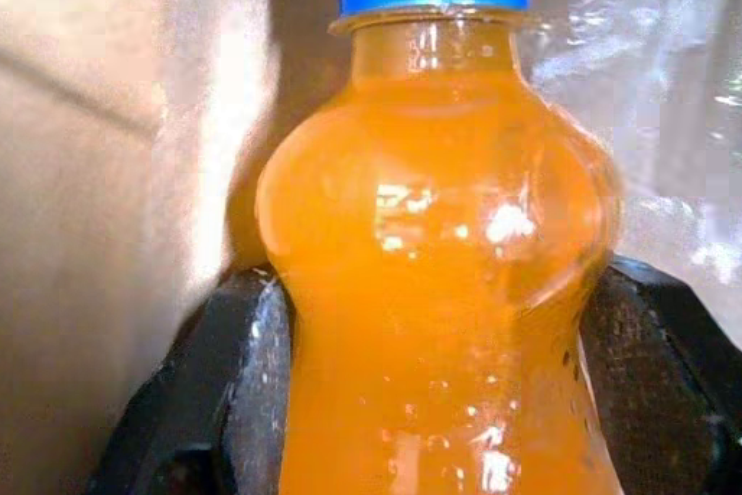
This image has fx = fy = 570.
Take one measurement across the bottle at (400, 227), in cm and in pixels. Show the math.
Physical size ~ 5.4 cm
Edge pixels: (259, 227), (617, 227)
Apparent size = 617 - 259 = 358 px
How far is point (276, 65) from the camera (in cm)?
10.5
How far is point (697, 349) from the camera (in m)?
0.07
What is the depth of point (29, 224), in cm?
6.8
